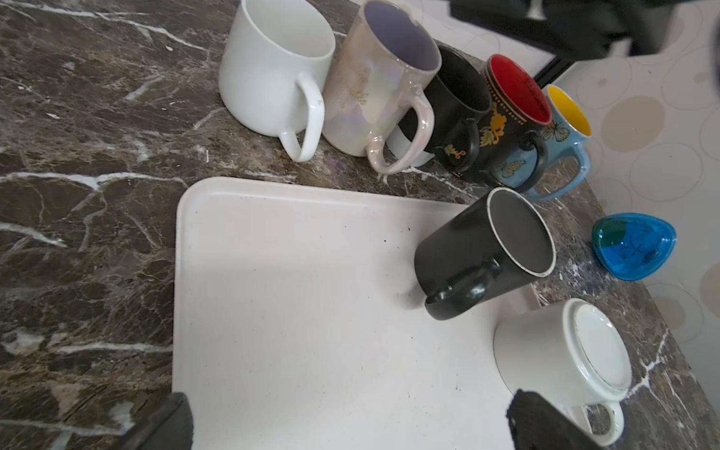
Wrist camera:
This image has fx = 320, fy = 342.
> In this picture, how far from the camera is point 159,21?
~12.4in
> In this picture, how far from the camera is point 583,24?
~5.1in
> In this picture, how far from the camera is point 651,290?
~24.7in
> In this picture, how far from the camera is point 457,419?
~10.8in
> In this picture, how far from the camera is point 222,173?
~10.8in
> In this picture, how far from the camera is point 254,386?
~8.3in
